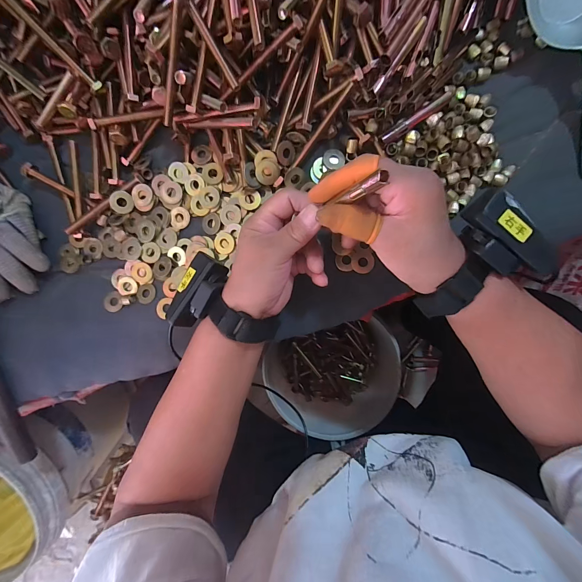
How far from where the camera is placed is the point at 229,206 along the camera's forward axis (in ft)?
1.08

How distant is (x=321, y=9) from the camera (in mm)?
267

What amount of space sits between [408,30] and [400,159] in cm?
11.3

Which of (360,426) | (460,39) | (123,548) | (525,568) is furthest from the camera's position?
(360,426)

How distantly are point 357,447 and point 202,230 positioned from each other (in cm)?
29.7

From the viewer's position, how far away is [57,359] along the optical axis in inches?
13.67

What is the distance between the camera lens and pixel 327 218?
219mm

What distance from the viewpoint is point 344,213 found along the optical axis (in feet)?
0.71

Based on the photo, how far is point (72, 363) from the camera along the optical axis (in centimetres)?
34.8

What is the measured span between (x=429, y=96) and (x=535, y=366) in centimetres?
28.1

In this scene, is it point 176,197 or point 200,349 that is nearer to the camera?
point 200,349

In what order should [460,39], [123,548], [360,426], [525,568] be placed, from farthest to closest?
[360,426] > [460,39] > [123,548] > [525,568]

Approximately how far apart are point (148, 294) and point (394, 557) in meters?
0.33

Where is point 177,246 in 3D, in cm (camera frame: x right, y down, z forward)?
(-13.0, -5.1, 34.0)

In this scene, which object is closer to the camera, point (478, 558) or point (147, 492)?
point (478, 558)

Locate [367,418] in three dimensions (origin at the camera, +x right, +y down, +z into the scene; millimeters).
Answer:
(152, 254, 589)

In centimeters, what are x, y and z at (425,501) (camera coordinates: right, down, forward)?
(10.5, 16.5, 23.1)

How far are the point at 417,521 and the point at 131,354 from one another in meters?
0.33

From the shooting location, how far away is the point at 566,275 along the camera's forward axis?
41.4cm

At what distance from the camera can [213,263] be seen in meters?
0.27

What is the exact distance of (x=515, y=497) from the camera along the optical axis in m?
0.23

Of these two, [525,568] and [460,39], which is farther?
[460,39]

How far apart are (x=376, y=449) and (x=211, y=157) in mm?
373
